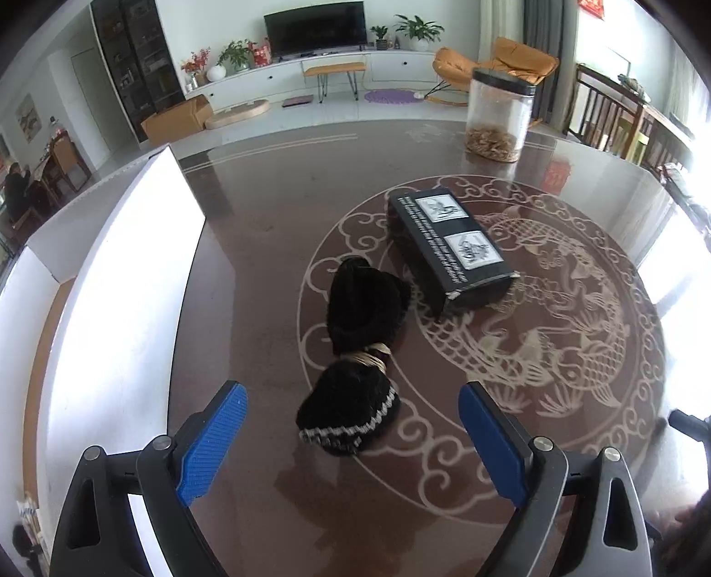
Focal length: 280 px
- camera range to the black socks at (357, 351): 14 cm.
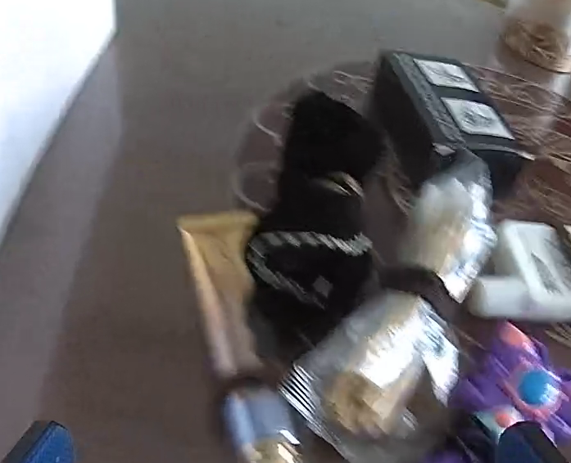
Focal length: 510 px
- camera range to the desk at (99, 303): 18 cm.
